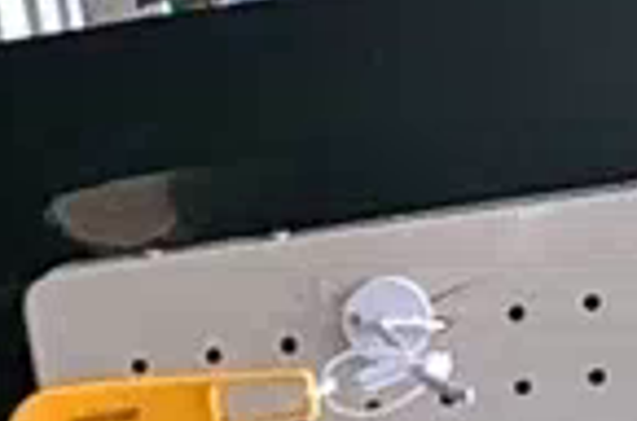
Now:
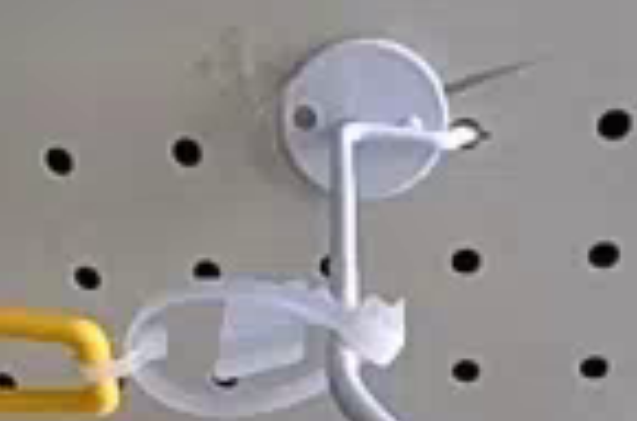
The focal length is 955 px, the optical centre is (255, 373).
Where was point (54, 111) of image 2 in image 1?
[211, 329]
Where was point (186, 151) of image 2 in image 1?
[288, 343]
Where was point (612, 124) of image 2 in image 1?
[515, 313]
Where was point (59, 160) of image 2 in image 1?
[213, 355]
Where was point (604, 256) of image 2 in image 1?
[523, 387]
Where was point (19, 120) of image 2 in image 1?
[189, 335]
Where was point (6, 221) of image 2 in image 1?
hidden
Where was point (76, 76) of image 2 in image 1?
[227, 306]
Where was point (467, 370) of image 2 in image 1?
out of view
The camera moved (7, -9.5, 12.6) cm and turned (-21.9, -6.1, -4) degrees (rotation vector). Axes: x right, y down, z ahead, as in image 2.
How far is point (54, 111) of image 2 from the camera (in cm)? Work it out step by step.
Same point in image 1: (211, 329)
Lens distortion: small
Without the rotation = (211, 329) rotated by (21.9, 6.1, 4) degrees = (332, -63)
Disparity in x = 332 - 54 = 278 px
Pixels from centre = 332 - 255 = 77 px
Depth = (focal length * move right - pixels from centre * move ahead) / disparity = (955 * 7 - 77 * 12.6) / 278 = (6685 - 970.2) / 278 = 5714.8 / 278 = 20.6 cm
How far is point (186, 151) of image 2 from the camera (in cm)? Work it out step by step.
Same point in image 1: (288, 343)
Lens distortion: small
Without the rotation = (288, 343) rotated by (21.9, 6.1, 4) degrees = (416, -42)
Disparity in x = 416 - 186 = 230 px
Pixels from centre = 416 - 255 = 161 px
Depth = (focal length * move right - pixels from centre * move ahead) / disparity = (955 * 7 - 161 * 12.6) / 230 = (6685 - 2028.6) / 230 = 4656.4 / 230 = 20.2 cm
